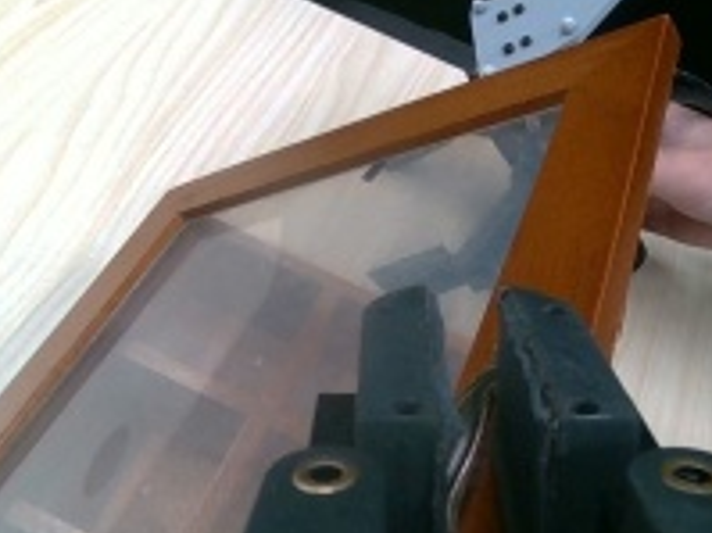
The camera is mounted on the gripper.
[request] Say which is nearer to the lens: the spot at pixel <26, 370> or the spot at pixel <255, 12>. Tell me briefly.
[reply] It looks like the spot at pixel <26, 370> is nearer.
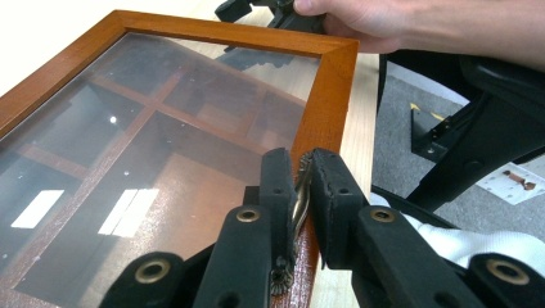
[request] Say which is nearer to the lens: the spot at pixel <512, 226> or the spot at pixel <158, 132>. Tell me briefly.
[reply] It looks like the spot at pixel <158, 132> is nearer.
